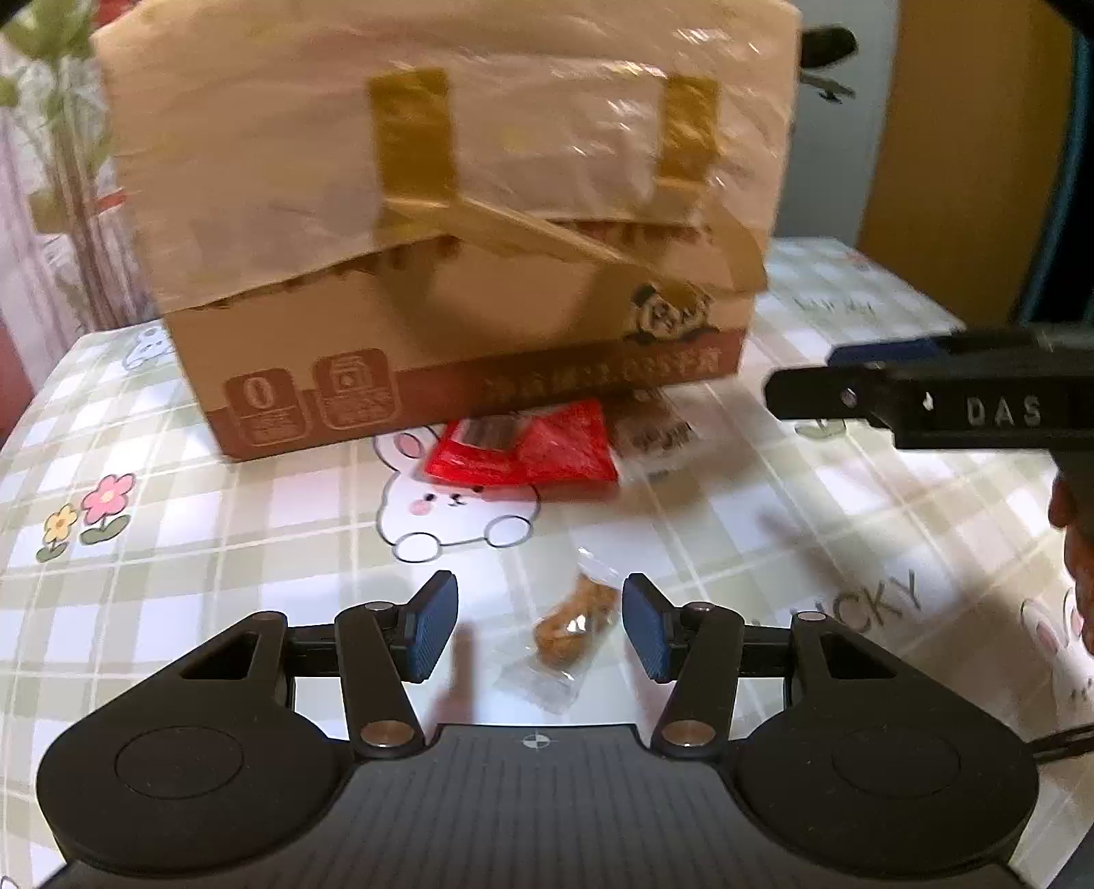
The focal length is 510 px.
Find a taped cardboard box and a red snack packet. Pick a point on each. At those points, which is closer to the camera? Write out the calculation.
Taped cardboard box: at (435, 211), depth ≈ 17.5 cm
Red snack packet: at (548, 446), depth ≈ 22.6 cm
Depths: 17.5 < 22.6
Closer to the camera: taped cardboard box
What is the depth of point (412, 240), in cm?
18.0
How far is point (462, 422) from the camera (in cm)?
25.3
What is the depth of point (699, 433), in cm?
25.3
